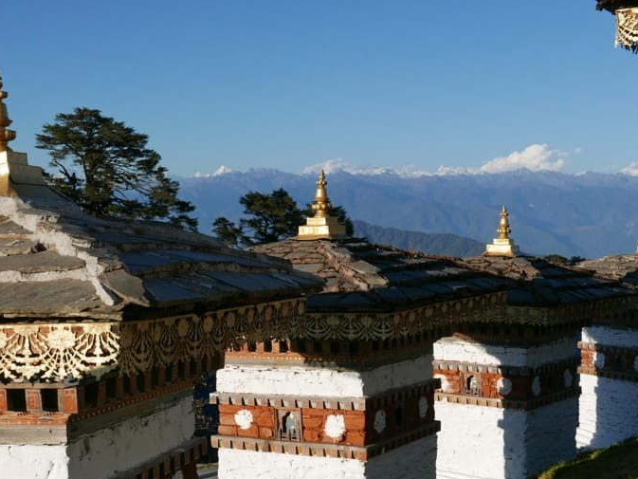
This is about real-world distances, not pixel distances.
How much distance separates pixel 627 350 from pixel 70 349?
13.6 m

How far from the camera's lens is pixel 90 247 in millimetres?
4303

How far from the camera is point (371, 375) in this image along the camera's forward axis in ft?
27.8

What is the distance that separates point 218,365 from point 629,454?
9050mm

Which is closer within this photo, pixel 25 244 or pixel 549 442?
pixel 25 244

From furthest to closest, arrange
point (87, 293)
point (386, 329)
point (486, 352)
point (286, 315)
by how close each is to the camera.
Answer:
point (486, 352), point (386, 329), point (286, 315), point (87, 293)

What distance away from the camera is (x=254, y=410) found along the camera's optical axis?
8.83 metres

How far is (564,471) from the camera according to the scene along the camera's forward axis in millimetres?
11865

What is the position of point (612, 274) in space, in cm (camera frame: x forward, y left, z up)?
(1643, -553, -66)

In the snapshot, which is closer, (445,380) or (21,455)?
(21,455)

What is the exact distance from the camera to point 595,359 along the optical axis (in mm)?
16028

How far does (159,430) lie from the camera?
206 inches

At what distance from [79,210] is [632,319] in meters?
12.5

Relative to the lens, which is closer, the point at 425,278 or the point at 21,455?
the point at 21,455

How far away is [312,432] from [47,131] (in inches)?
985

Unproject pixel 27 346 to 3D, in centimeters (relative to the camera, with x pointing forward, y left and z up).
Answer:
(403, 135, -50)

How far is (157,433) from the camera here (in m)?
5.21

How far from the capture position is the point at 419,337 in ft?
29.8

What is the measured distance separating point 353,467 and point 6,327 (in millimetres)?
5039

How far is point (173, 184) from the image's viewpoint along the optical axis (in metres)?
33.1

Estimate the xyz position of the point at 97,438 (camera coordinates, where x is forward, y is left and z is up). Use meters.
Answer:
(4.59, 1.17, -1.05)

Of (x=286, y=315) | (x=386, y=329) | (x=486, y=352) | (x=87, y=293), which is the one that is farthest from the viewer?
(x=486, y=352)

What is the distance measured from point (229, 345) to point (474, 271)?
5.55m
